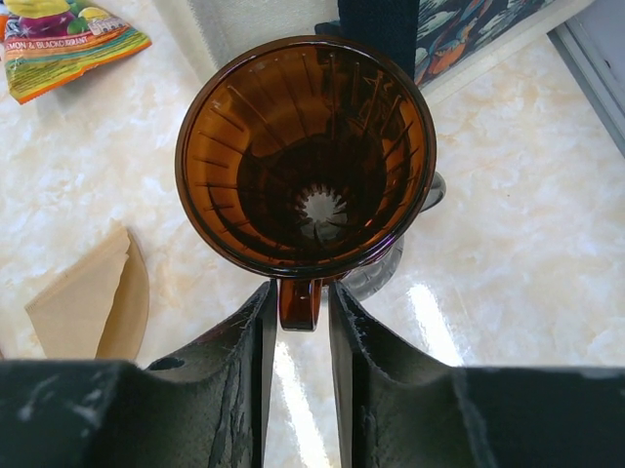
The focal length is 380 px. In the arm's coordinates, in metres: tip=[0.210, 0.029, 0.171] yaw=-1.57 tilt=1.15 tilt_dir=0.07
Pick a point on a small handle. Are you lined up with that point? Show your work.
Small handle: pixel (298, 307)
Where the gripper would land if lowered straight down: (302, 289)
Offset right in the picture ≈ -0.001 m
Offset up in the picture ≈ -0.008 m
Picture right, in the arm's axes = (cos(yaw), sin(yaw)) = (cos(-1.57), sin(-1.57)) = (0.001, -1.000)
Picture up, in the arm's axes = (-sin(yaw), cos(yaw)) = (1.000, 0.001)
Move = offset right * picture right + offset up * picture up = -0.001 * (0.001, -1.000) + (-0.008) * (1.000, 0.001) = (-0.008, 0.001) m
New position = tip + move = (0.210, 0.029) + (-0.008, 0.001) = (0.202, 0.030) m
Distance to move = sqrt((-0.008)^2 + 0.001^2) = 0.008 m
Lined up (within 0.02 m)? 0.008 < 0.02, so yes
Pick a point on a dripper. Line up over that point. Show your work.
Dripper: pixel (305, 157)
Where the gripper would land if lowered straight down: (302, 289)
Offset right in the picture ≈ -0.004 m
Offset up in the picture ≈ 0.073 m
Picture right, in the arm's axes = (cos(yaw), sin(yaw)) = (cos(-1.57), sin(-1.57)) = (0.001, -1.000)
Picture up, in the arm's axes = (-sin(yaw), cos(yaw)) = (1.000, 0.001)
Move = offset right * picture right + offset up * picture up = -0.004 * (0.001, -1.000) + 0.073 * (1.000, 0.001) = (0.073, 0.004) m
New position = tip + move = (0.210, 0.029) + (0.073, 0.004) = (0.283, 0.033) m
Distance to move = sqrt(0.073^2 + 0.004^2) = 0.073 m
Lined up before the move (within 0.02 m)? 0.073 >= 0.02, so no
